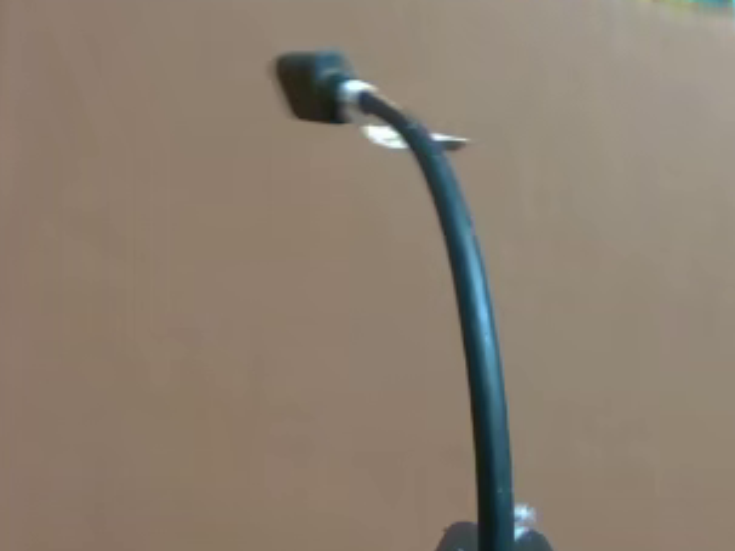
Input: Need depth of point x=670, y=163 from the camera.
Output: Maybe 0.506 metres.
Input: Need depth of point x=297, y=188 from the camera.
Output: Maybe 0.589 metres.
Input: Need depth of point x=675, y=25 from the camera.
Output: Maybe 0.480 metres.
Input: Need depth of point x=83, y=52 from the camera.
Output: Maybe 0.605 metres.
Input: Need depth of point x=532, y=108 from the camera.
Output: Maybe 0.522 metres.
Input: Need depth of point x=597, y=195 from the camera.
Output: Maybe 0.526 metres.
